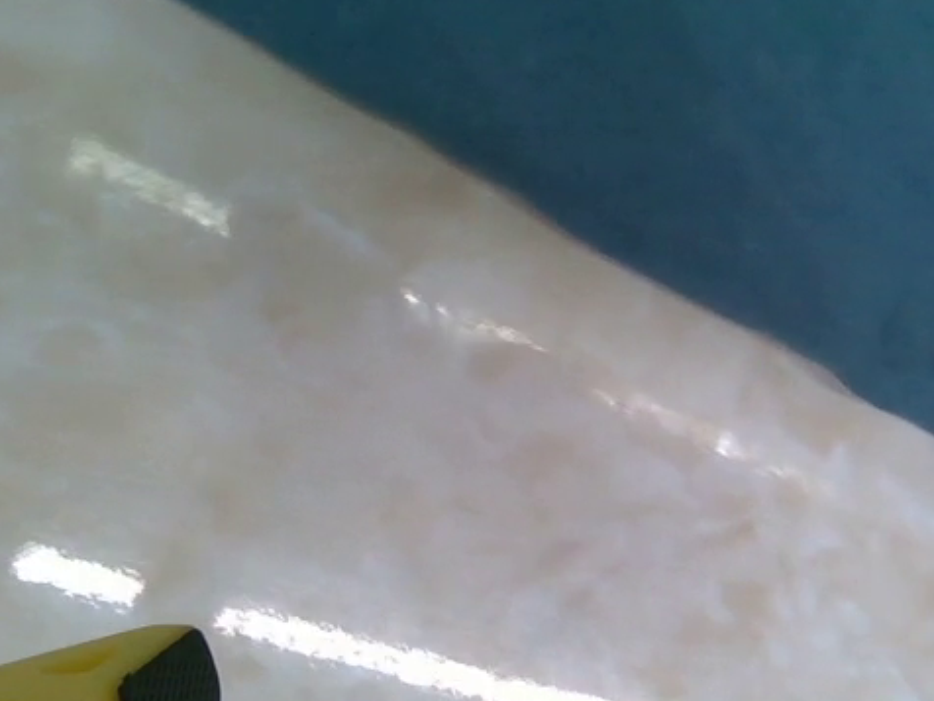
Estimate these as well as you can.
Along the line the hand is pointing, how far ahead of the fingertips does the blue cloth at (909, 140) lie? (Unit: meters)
0.124

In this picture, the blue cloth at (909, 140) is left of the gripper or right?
right

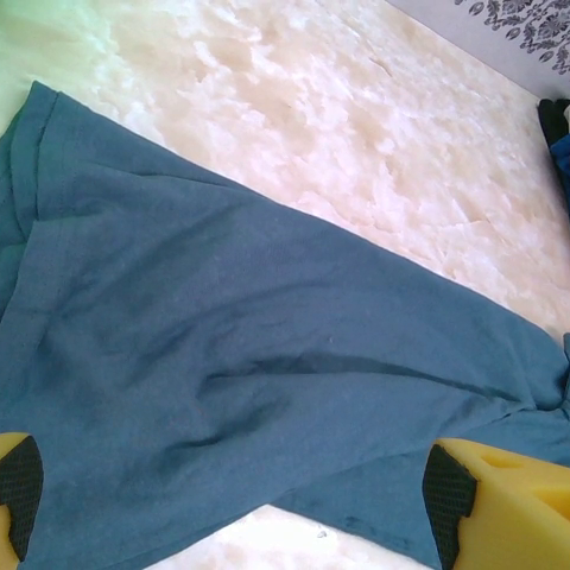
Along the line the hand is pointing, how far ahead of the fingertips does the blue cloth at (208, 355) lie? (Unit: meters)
0.142

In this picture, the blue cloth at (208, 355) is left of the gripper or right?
left

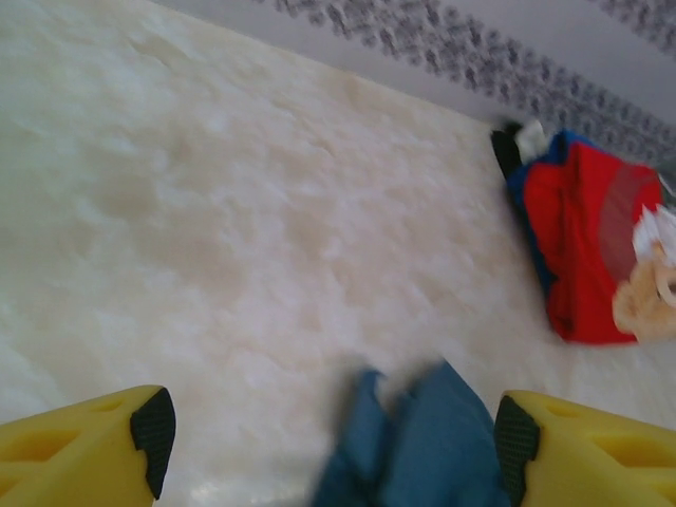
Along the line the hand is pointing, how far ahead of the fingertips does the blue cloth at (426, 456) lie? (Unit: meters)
0.115

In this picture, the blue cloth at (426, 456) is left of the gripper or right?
right

